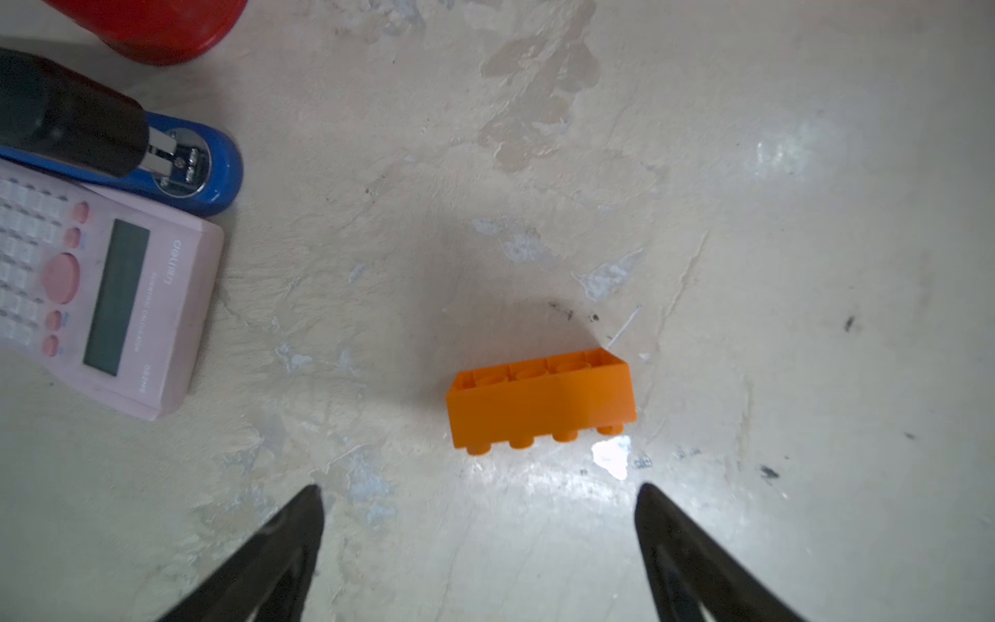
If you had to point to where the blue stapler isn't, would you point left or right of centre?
right

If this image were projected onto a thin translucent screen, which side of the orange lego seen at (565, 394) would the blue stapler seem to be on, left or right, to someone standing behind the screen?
right

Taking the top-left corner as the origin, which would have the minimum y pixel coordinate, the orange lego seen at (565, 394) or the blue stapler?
the blue stapler

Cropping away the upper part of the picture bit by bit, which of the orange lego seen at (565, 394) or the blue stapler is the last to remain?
the orange lego

